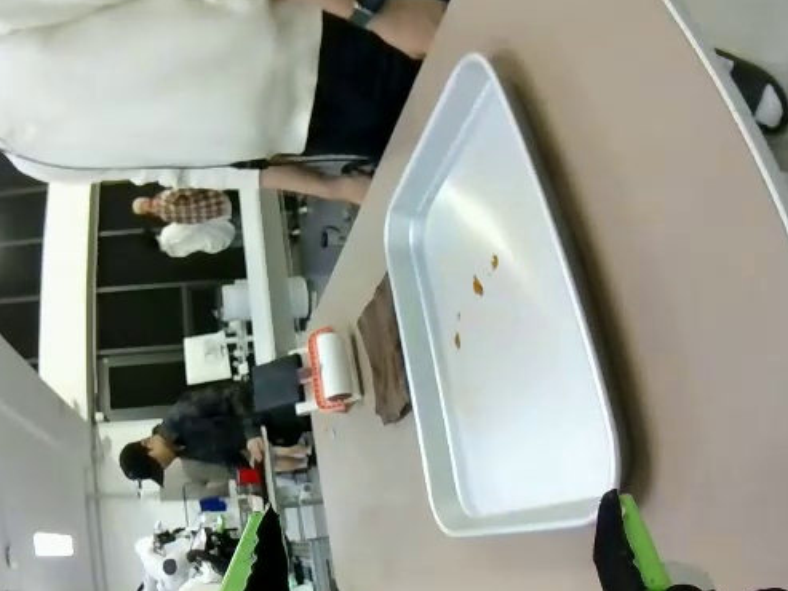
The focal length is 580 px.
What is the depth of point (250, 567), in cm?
10.7
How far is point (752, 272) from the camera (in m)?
0.21
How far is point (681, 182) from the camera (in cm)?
24.3
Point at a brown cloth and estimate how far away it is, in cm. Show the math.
Location: (376, 325)
Endpoints: (372, 296), (396, 420)
Size in pixels = sqrt((396 - 372)**2 + (420 - 296)**2) = 126 px
Real size ~ 16.8 cm
Depth = focal length * real size / size in pixels = 580 * 16.8 / 126 = 77.3 cm
